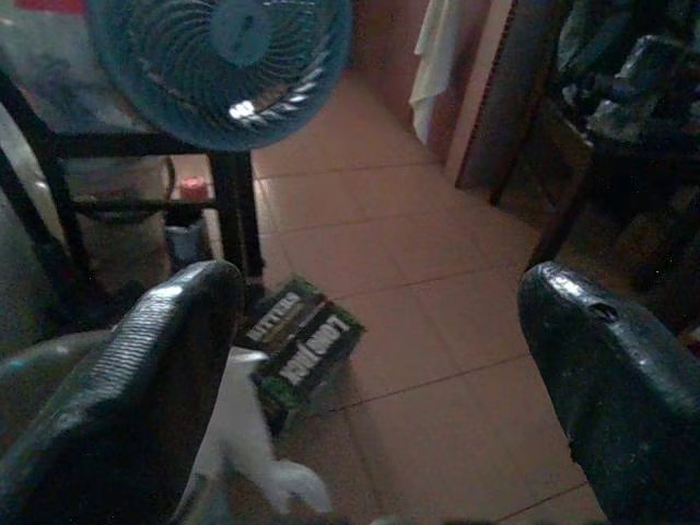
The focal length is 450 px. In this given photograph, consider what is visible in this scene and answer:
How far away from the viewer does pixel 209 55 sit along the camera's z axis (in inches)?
16.31

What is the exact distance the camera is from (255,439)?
45.9cm

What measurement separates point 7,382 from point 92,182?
1.608 feet

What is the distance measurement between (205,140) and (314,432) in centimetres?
57.1

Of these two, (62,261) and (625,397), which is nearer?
(625,397)

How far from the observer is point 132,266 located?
97.9 centimetres

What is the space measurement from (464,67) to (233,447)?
1222mm

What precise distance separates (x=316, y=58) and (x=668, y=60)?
30.60 inches

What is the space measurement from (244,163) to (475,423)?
2.200ft

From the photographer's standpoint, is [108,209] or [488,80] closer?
[108,209]

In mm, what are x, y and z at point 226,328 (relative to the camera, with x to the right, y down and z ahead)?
(-27, 14, 93)

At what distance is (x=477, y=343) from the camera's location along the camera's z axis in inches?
38.71

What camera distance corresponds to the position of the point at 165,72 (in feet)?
1.348

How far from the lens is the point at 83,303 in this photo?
0.856 m

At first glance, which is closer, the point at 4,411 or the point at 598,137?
the point at 4,411

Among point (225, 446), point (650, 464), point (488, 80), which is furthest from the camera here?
point (488, 80)

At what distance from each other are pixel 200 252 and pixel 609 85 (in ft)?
3.032

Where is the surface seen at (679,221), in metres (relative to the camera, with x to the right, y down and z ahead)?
(0.775, -0.099, 1.054)

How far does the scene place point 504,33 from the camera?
1134mm

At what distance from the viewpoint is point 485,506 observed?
2.502 feet

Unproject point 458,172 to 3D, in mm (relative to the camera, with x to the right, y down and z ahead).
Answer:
(325, -282, 1384)

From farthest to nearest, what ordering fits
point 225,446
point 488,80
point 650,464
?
point 488,80 > point 225,446 > point 650,464

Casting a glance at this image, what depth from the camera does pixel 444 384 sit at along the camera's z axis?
906 mm
